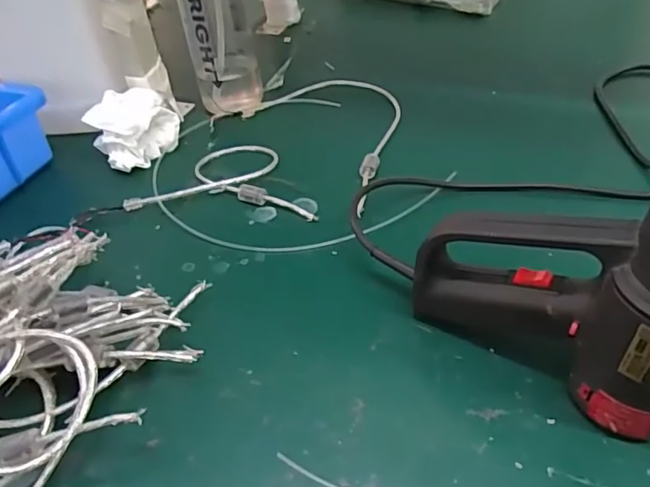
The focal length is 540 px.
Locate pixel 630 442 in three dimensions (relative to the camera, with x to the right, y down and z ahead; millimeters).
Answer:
(184, 120, 324)

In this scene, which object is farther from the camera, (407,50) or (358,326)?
(407,50)

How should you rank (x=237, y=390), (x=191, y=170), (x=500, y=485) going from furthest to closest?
(x=191, y=170) > (x=237, y=390) > (x=500, y=485)

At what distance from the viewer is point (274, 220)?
0.498m

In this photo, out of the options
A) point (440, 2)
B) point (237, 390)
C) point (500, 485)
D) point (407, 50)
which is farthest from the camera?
point (440, 2)

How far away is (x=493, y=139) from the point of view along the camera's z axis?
57.0 cm

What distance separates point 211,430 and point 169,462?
0.031m

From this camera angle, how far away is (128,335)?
0.374m

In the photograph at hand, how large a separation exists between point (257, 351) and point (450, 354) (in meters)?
0.138

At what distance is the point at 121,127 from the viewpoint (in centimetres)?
55.4

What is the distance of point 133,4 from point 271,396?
412mm

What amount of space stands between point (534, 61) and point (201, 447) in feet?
1.988

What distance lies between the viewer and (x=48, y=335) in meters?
0.333

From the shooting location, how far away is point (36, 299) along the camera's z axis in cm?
34.6

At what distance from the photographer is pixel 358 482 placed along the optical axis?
1.043ft

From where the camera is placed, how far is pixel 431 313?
0.381 metres

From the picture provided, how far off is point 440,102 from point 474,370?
0.358 m

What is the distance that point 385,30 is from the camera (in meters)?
0.793

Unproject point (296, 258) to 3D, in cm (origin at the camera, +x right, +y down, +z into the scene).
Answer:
(-2.5, 1.3, 45.9)

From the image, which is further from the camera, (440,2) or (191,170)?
(440,2)

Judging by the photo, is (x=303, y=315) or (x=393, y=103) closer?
(x=303, y=315)

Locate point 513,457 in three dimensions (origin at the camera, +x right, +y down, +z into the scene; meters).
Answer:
(0.114, 0.129, 0.323)

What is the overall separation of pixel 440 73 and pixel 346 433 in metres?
0.492
